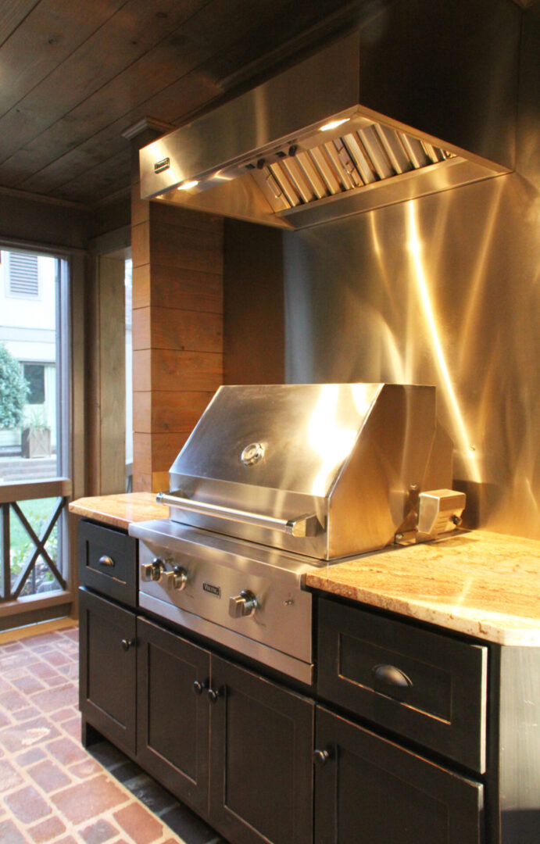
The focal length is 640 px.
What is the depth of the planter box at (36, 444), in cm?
359.6
